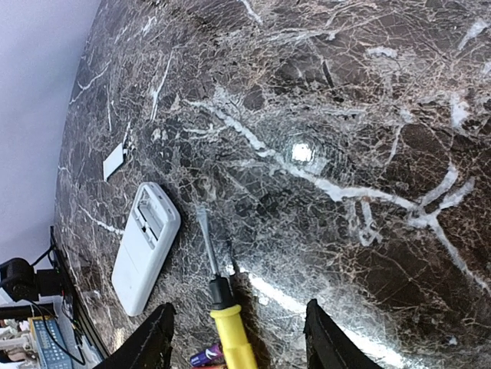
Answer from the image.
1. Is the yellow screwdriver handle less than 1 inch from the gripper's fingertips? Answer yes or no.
No.
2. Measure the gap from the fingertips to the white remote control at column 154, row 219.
4.9 inches.
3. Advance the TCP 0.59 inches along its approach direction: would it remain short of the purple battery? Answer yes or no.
Yes.
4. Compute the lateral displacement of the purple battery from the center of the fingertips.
Left by 0.8 inches.
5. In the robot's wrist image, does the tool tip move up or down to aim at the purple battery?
Down.
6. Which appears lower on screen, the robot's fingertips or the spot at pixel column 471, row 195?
The robot's fingertips.
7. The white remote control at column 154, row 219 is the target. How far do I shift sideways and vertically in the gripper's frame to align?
Left by 2.6 inches; down by 0.8 inches.
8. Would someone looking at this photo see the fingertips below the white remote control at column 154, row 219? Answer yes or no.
Yes.
